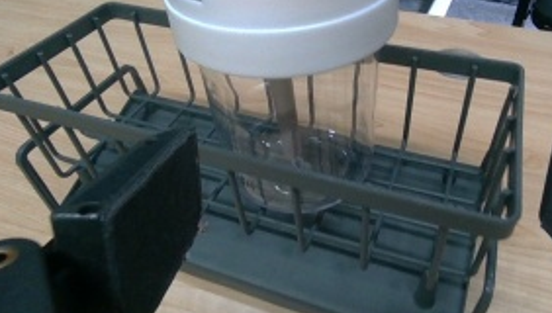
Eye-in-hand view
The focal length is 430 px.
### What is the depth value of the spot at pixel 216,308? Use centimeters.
22.2 centimeters.

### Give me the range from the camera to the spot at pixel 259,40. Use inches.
4.9 inches.

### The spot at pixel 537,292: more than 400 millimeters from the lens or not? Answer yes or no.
No.

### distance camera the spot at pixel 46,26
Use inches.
18.7 inches.

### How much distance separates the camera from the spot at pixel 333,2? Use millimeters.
118 millimeters.

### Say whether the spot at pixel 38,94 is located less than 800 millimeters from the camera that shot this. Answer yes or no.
Yes.

